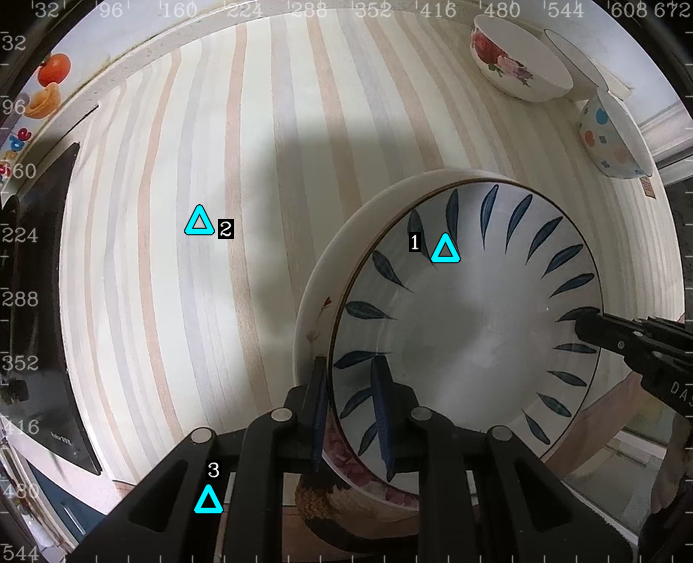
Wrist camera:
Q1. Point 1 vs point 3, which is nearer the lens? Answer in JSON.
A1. {"result": "point 3"}

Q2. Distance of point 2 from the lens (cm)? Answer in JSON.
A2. {"result_cm": 15.3}

